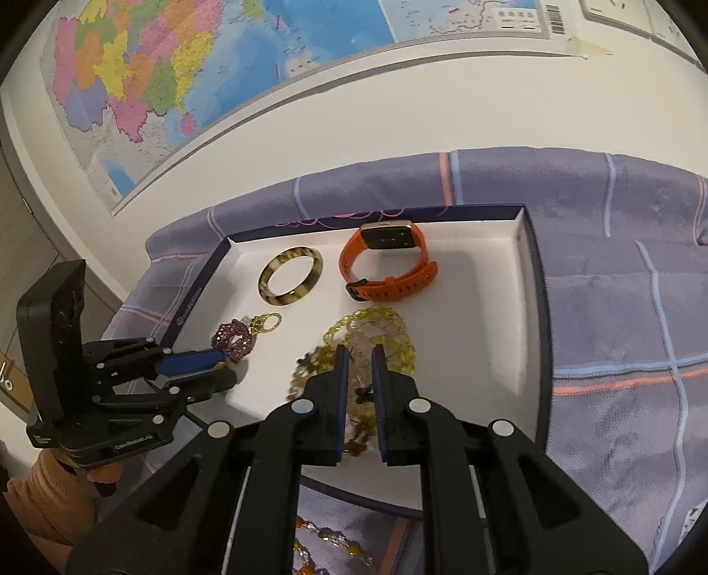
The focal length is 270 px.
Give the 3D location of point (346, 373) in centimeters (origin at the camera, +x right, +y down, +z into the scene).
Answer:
(-0.4, 3.3, 9.7)

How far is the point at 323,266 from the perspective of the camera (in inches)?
9.16

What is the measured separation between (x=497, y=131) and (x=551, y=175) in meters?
0.064

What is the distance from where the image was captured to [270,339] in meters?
0.204

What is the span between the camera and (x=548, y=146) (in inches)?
7.20

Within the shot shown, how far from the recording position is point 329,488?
9.9 centimetres

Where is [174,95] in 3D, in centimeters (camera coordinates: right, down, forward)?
(-23.8, -24.7, 22.7)

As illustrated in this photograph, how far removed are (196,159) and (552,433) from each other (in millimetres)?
474

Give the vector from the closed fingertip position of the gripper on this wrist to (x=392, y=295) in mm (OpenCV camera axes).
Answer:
(22, -30, 51)

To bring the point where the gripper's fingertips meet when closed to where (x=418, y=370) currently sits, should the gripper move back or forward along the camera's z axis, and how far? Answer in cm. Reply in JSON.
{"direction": "forward", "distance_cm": 2.0}

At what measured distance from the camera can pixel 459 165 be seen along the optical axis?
216mm

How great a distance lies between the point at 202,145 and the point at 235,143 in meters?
0.062

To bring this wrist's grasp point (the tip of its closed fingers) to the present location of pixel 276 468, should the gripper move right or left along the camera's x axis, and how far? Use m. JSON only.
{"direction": "left", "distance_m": 0.020}

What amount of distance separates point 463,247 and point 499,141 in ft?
0.391

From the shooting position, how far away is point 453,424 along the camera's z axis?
6.8cm

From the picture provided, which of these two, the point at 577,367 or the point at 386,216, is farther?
the point at 386,216

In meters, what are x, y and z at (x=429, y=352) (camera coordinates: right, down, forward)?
(0.043, 0.040, 0.154)

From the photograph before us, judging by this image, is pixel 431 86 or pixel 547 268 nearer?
pixel 547 268

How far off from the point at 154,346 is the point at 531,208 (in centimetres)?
35.4

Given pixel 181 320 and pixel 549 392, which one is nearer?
pixel 549 392

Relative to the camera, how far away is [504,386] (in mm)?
124

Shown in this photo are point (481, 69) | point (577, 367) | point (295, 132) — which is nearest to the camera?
point (577, 367)

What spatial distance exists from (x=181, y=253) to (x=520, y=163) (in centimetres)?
55.3

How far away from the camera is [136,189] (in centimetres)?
40.0

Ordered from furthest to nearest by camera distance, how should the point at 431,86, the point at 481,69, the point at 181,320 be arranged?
the point at 181,320, the point at 431,86, the point at 481,69

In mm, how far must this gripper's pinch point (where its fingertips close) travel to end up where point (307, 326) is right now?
79

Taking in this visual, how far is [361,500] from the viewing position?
92mm
